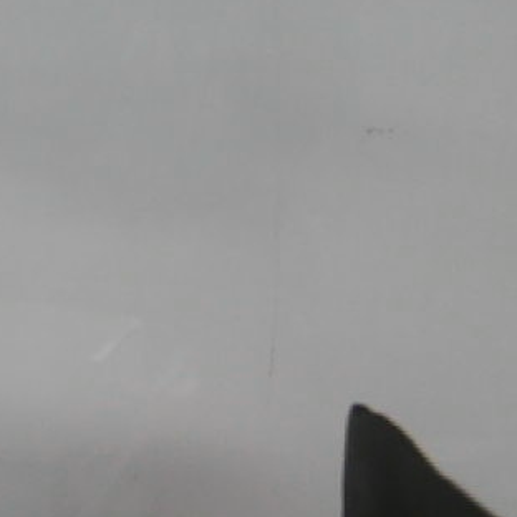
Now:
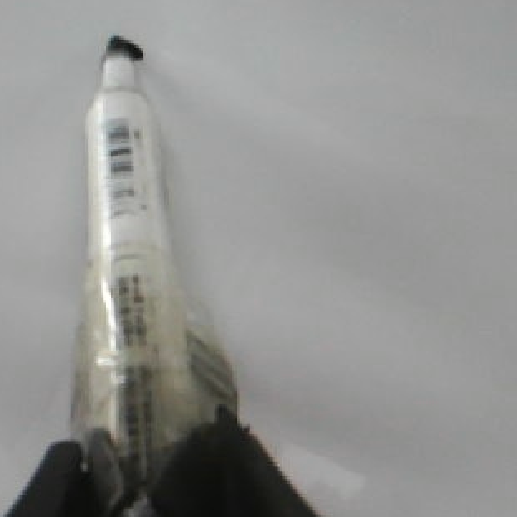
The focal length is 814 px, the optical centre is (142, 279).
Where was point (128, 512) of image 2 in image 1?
on the gripper
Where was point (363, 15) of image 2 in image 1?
out of view
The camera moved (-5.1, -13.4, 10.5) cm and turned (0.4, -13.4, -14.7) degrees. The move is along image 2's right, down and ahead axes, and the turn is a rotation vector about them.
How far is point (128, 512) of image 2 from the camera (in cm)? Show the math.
Same point in image 1: it moves with the camera, so can't triangulate
Estimated depth ≈ 9.5 cm
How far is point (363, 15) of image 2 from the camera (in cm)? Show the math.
Same point in image 1: out of view, so can't triangulate
Estimated depth ≈ 20.5 cm
